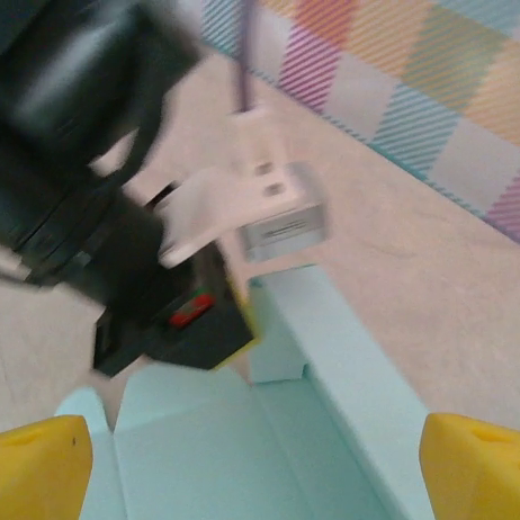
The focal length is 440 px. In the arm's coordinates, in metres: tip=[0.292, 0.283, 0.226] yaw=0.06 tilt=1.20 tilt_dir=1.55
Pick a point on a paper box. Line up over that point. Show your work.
Paper box: pixel (198, 450)
Going straight down, the gripper lands: below the image
Gap right in the image ~ 0.002 m
Gap up in the image ~ 0.074 m
Image right, in the arm's axes = (cos(yaw), sin(yaw)) = (cos(0.06), sin(0.06)) = (0.998, 0.060)
Image up, in the arm's axes = (-sin(yaw), cos(yaw)) = (-0.060, 0.998)
Move = gap right * image right + gap up * image up = 0.002 * (0.998, 0.060) + 0.074 * (-0.060, 0.998) = (-0.002, 0.074) m
Target = tip + move = (0.292, 0.283) + (-0.002, 0.074) = (0.290, 0.357) m
Distance to move = sqrt((-0.002)**2 + 0.074**2) = 0.074 m
Lined up before moving (within 0.02 m)? 0.074 >= 0.02, so no
